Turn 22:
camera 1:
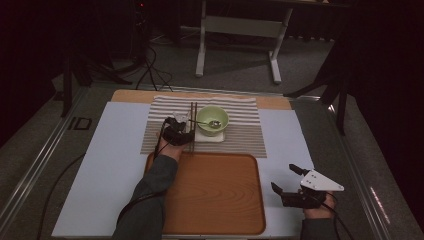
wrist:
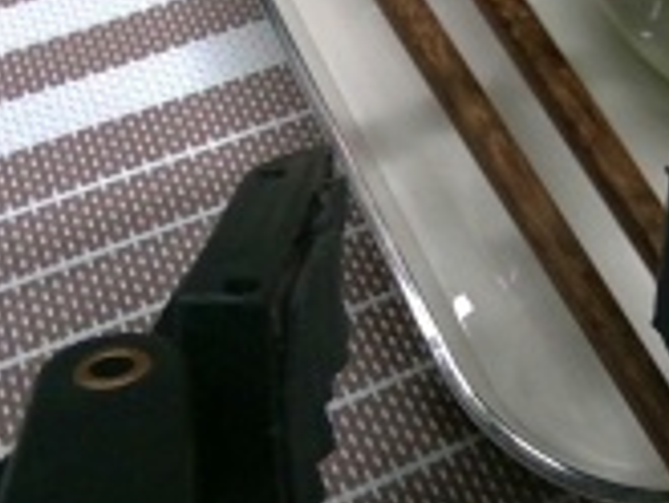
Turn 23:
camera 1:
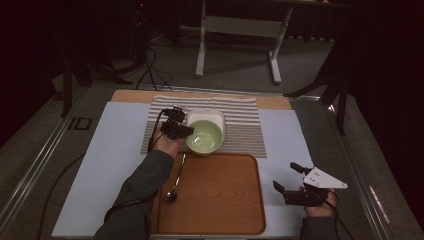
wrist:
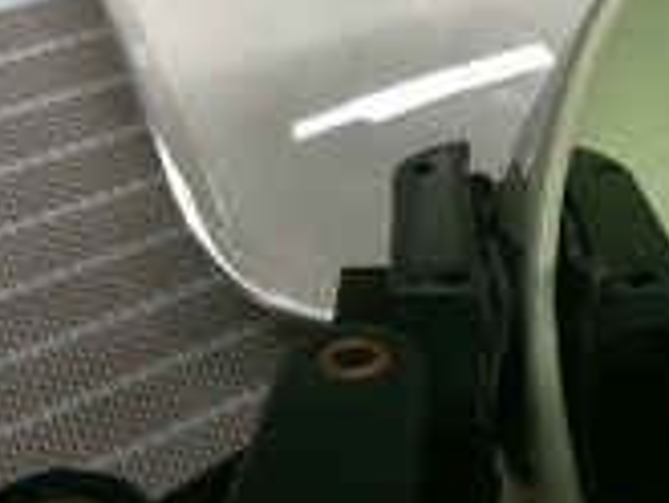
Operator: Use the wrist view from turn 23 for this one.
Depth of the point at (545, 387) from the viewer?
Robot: around 0.077m
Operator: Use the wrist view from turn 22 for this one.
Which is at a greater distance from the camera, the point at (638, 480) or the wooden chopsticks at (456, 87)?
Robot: the wooden chopsticks at (456, 87)
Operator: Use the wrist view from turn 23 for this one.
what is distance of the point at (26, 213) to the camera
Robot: around 0.187m
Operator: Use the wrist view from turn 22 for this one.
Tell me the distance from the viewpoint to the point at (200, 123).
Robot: around 0.155m
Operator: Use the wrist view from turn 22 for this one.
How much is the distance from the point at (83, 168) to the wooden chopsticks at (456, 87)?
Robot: around 0.065m
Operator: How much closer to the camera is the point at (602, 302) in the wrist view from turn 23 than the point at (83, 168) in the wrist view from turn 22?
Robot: 0.076m
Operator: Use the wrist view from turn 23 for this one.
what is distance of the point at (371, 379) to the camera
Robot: around 0.070m
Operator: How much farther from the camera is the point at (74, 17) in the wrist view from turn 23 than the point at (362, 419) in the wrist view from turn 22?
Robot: 0.073m
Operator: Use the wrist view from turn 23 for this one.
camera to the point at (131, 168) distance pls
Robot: around 0.193m
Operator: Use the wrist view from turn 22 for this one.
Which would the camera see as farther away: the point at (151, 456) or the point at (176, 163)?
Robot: the point at (176, 163)
